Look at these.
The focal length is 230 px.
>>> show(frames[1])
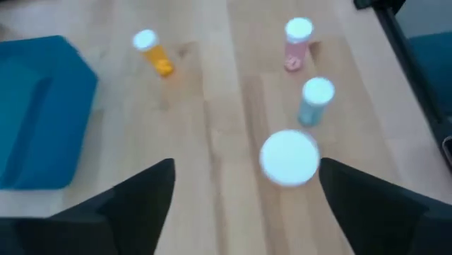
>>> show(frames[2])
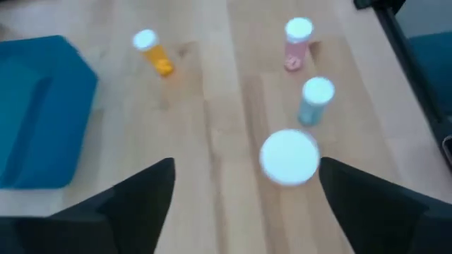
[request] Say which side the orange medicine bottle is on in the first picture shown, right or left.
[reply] Left
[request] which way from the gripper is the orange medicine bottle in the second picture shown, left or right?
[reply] Left
